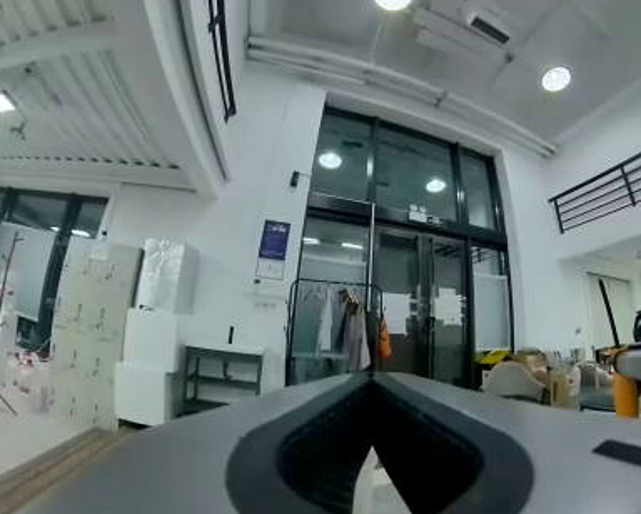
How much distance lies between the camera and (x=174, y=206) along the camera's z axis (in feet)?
9.040

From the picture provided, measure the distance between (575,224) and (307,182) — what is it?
479.3cm

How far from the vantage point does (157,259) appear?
226.8 centimetres

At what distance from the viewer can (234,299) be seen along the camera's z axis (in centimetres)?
262.8

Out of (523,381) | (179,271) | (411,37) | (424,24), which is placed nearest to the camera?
(523,381)

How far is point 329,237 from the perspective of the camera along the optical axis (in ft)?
10.677

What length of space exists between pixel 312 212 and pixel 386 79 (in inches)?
98.63

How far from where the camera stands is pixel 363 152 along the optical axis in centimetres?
373.6

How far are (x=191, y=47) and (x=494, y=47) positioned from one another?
4.055 meters

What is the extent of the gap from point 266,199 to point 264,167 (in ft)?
1.444

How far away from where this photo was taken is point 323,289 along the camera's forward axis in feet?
9.677

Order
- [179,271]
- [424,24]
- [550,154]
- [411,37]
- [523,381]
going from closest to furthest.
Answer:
[523,381] < [179,271] < [424,24] < [411,37] < [550,154]

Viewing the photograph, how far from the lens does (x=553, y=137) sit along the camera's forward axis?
3.590 m

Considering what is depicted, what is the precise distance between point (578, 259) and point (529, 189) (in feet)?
6.129

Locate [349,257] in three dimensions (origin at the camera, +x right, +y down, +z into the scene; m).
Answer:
(0.372, 0.012, 3.231)

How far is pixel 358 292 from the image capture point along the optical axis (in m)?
3.068

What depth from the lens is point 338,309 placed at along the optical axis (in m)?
2.874

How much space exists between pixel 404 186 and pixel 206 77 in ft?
10.068

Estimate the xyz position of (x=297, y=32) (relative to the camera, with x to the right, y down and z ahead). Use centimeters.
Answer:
(-55.0, -387.8, 355.5)

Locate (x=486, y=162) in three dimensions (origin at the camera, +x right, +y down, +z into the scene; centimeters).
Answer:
(329.9, -194.4, 420.3)

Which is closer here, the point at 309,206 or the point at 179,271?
the point at 179,271

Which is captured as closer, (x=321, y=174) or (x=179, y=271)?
(x=179, y=271)

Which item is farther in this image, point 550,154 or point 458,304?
point 550,154
